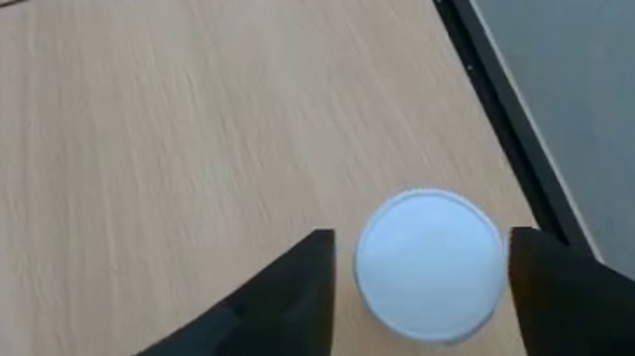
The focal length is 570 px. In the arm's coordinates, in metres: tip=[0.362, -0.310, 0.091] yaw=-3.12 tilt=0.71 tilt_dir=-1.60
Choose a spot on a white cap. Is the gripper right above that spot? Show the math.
White cap: at (430, 266)
Where the gripper would land: (422, 251)
Offset right in the image ≈ 0.000 m
Offset up in the image ≈ -0.006 m
Image right, in the arm's axes = (cos(yaw), sin(yaw)) = (cos(-3.12), sin(-3.12)) = (-1.000, -0.022)
Image up, in the arm's axes = (-sin(yaw), cos(yaw)) = (0.022, -1.000)
Move = offset right × image right + offset up × image up = 0.000 × (-1.000, -0.022) + (-0.006) × (0.022, -1.000) = (0.000, 0.006) m
Target = tip + move = (0.362, -0.310) + (0.000, 0.006) = (0.362, -0.304) m
Distance to move = √(0.000² + 0.006²) = 0.006 m
Lined up (within 0.02 m)? 0.006 < 0.02, so yes
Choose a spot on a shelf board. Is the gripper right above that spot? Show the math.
Shelf board: at (156, 150)
Where the gripper would land: (422, 251)
Offset right in the image ≈ -0.069 m
Offset up in the image ≈ 0.037 m
Image right, in the arm's axes = (cos(yaw), sin(yaw)) = (cos(-3.12), sin(-3.12)) = (-1.000, -0.022)
Image up, in the arm's axes = (-sin(yaw), cos(yaw)) = (0.022, -1.000)
Move = offset right × image right + offset up × image up = -0.069 × (-1.000, -0.022) + 0.037 × (0.022, -1.000) = (0.070, -0.035) m
Target = tip + move = (0.362, -0.310) + (0.070, -0.035) = (0.432, -0.345) m
Distance to move = √(0.070² + (-0.035)²) = 0.078 m
Lined up (within 0.02 m)? 0.078 ≥ 0.02, so no
